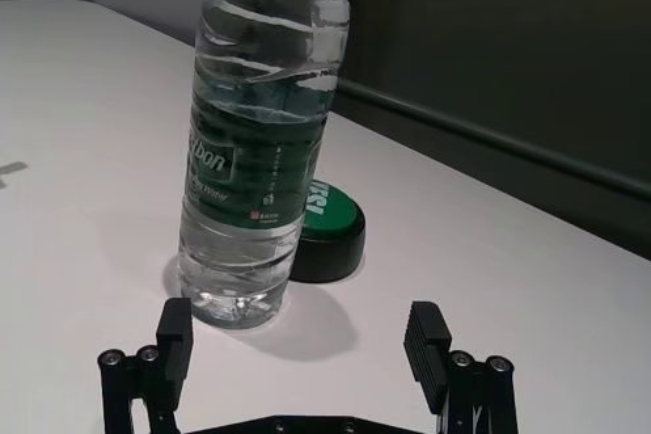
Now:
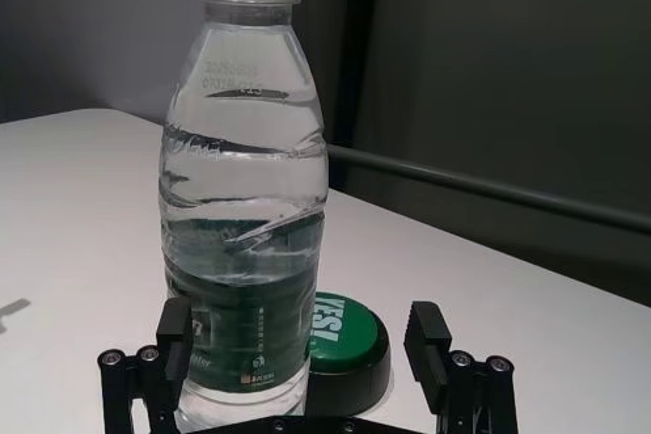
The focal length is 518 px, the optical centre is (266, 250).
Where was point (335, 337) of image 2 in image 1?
[320, 211]
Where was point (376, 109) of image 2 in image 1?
[358, 40]
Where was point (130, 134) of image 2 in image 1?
[115, 29]
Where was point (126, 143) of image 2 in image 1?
[111, 37]
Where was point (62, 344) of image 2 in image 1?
[61, 202]
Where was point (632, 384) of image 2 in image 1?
[562, 285]
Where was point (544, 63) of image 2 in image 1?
[524, 11]
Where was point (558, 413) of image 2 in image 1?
[500, 300]
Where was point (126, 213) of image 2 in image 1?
[115, 100]
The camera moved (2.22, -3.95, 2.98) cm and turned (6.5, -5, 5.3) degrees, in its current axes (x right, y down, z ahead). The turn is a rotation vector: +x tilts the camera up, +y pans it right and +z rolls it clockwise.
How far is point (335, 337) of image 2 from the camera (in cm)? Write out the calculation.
Same point in image 1: (320, 211)
Lens distortion: small
Without the rotation = (320, 211) rotated by (-6.5, 5, -5.3) degrees = (365, 263)
Disparity in y = 263 - 337 = -74 px
Pixels from centre = 263 - 250 = 13 px
Depth = (focal length * move down - pixels from centre * move ahead) / disparity = (518 * (-3.95) - 13 * 2.98) / (-74) = (-2046.1 - 38.74) / (-74) = -2084.84 / (-74) = 28.2 cm
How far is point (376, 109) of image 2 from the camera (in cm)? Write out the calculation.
Same point in image 1: (358, 40)
Lens distortion: small
Without the rotation = (358, 40) rotated by (-6.5, 5, -5.3) degrees = (384, 93)
Disparity in y = 93 - 109 = -16 px
Pixels from centre = 93 - 250 = -157 px
Depth = (focal length * move down - pixels from centre * move ahead) / disparity = (518 * (-3.95) - (-157) * 2.98) / (-16) = (-2046.1 - (-467.86)) / (-16) = -1578.24 / (-16) = 98.6 cm
